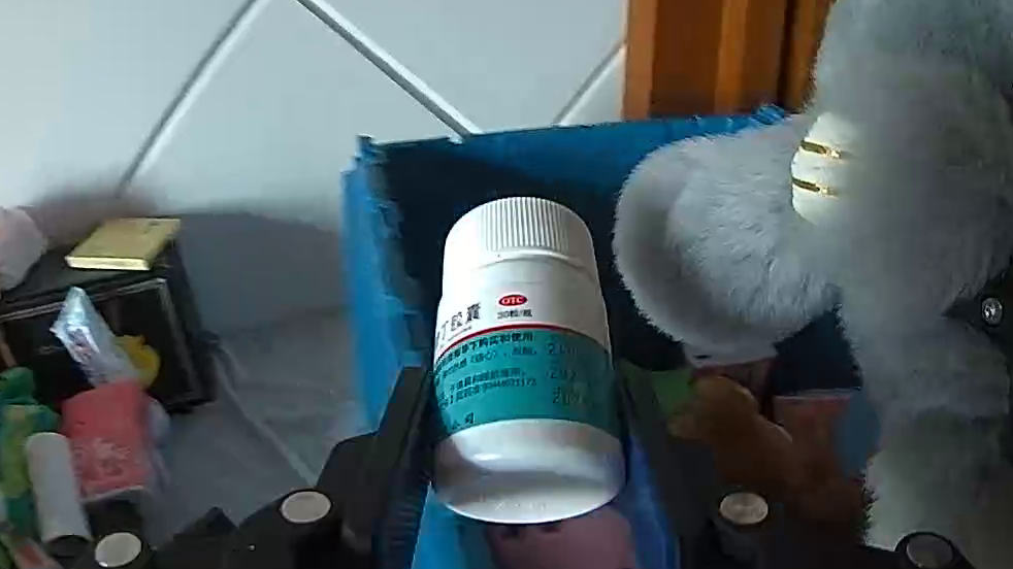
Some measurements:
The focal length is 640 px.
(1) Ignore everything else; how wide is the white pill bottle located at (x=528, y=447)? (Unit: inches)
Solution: 1.2 inches.
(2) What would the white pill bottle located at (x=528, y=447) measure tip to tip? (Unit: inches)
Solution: 2.5 inches.
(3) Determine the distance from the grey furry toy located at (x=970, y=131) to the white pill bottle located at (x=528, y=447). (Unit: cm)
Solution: 10.0 centimetres.
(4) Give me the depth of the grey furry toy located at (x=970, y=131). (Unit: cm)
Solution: 9.8 centimetres.
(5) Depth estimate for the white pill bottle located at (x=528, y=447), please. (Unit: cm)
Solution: 9.6 centimetres.
